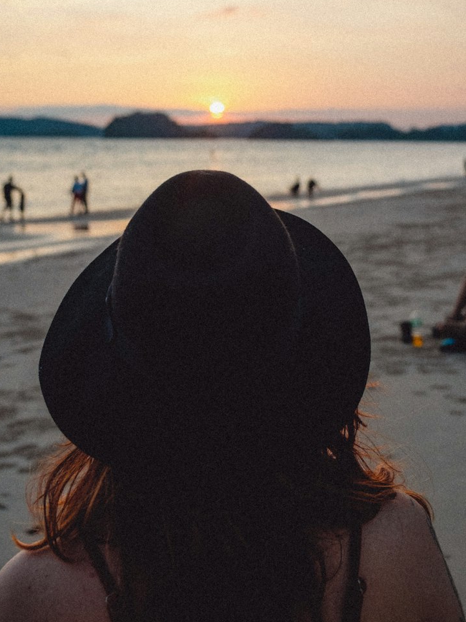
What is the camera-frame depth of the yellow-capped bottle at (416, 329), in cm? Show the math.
Edge pixels: (415, 311), (418, 347)
Physical span across the line of sight ~ 38.9 cm
Span in pixels = sqrt((418 - 415)**2 + (347 - 311)**2) = 36 px
Focal length ~ 710 px
Depth = focal length * physical span / span in pixels = 710 * 38.9 / 36 = 767.2 cm
